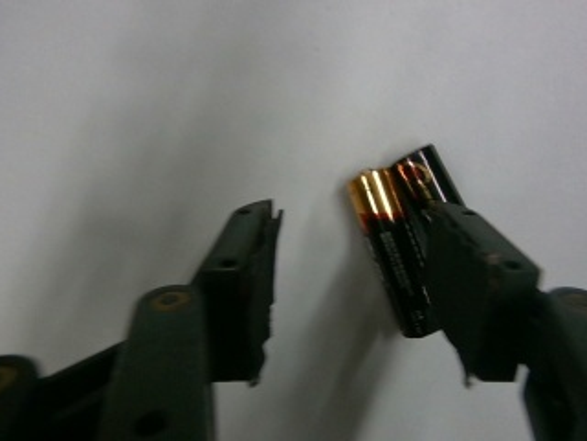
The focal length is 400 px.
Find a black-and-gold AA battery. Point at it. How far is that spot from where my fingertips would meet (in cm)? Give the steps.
Where the fingertips would meet: pixel (349, 247), depth ~ 11.4 cm
Black-and-gold AA battery: pixel (395, 250), depth ~ 11.2 cm
Ahead = object depth - fingertip depth = 11.2 - 11.4 = -0.2 cm
Right of the fingertips ~ 1.3 cm
Down from the fingertips ~ 0.1 cm
Distance = sqrt(ahead**2 + right**2 + down**2) = sqrt((-0.2)**2 + 1.3**2 + 0.1**2) = 1.3 cm
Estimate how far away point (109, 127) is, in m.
0.128
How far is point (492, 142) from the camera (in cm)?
12.5
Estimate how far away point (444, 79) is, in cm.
12.6
